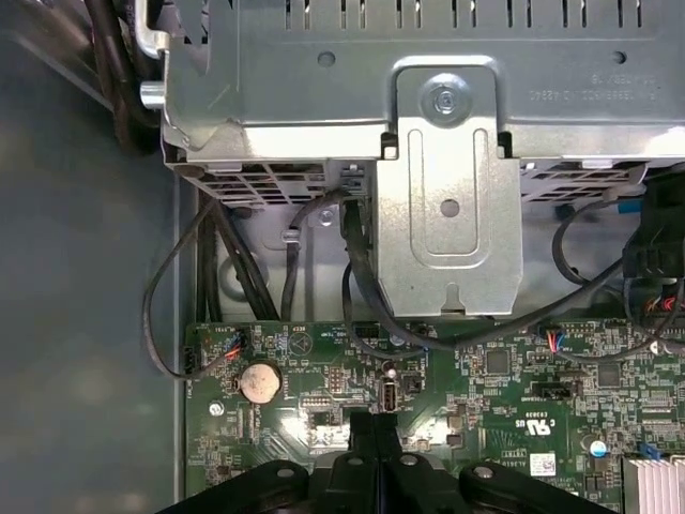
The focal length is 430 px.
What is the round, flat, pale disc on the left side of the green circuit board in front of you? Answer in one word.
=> Battery
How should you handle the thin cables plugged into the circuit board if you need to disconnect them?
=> Grip them by their connector and pull gently, rather than tugging on the wires.
Would you say the spot at x=569, y=118 or the coin battery seen at x=259, y=381 is farther from the camera?
=> The coin battery seen at x=259, y=381.
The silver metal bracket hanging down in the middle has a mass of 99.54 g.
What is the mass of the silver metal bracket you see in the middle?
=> The silver metal bracket has a mass of 99.54 g.
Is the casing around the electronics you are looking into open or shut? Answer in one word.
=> Open
